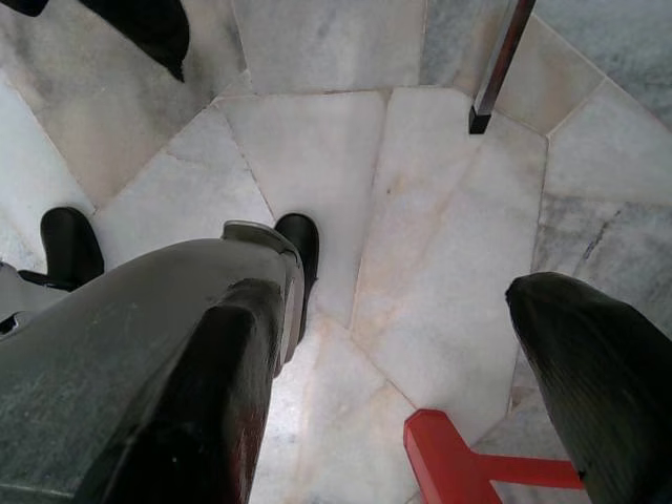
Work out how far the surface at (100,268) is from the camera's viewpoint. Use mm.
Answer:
Roughly 601 millimeters from the viewpoint.
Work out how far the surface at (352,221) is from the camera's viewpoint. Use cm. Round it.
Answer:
It's 61 centimeters away.
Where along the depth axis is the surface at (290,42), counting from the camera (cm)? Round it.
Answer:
Approximately 58 centimeters.
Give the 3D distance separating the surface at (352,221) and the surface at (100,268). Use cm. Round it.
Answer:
Around 37 centimeters, point to point.
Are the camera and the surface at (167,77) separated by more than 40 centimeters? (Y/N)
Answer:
Y.
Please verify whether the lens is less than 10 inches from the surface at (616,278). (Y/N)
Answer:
N.
